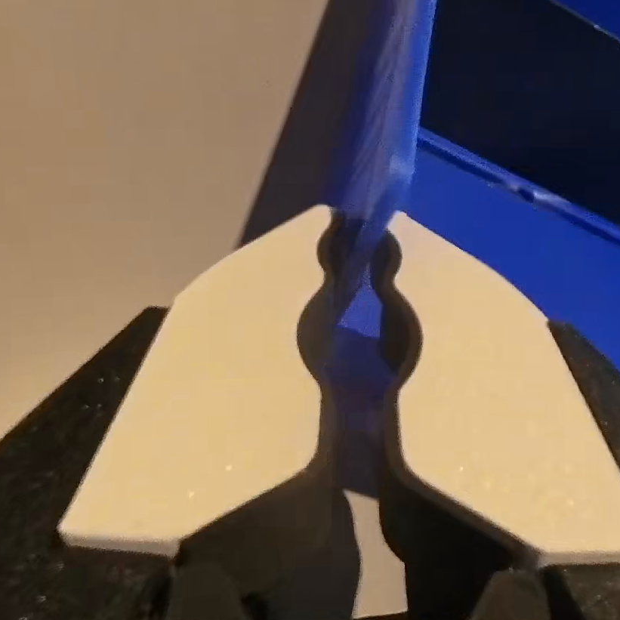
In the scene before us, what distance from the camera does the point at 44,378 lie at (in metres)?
0.167

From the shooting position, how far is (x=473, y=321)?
0.090 m

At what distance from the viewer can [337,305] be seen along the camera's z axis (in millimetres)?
132

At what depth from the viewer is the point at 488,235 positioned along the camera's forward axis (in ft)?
0.826

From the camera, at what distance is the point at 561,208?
0.274 m

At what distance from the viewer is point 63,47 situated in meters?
0.214

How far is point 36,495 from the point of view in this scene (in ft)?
0.233

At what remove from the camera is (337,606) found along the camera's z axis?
0.170 meters
